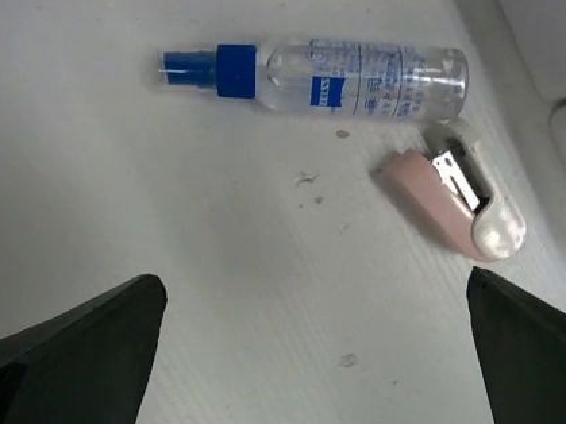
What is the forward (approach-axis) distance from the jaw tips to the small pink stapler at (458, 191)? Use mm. around 80 mm
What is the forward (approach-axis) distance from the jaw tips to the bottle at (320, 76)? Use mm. around 100 mm
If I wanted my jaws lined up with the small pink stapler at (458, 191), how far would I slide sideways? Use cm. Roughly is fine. right: 6 cm
